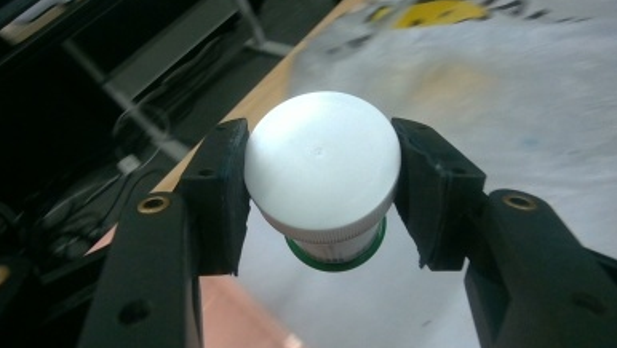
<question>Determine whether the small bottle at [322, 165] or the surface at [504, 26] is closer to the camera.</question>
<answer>The small bottle at [322, 165].</answer>
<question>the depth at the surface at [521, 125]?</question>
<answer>31.7 centimeters.</answer>
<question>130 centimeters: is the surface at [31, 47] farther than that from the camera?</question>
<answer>No.</answer>
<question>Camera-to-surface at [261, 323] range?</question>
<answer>28.5 centimeters.</answer>
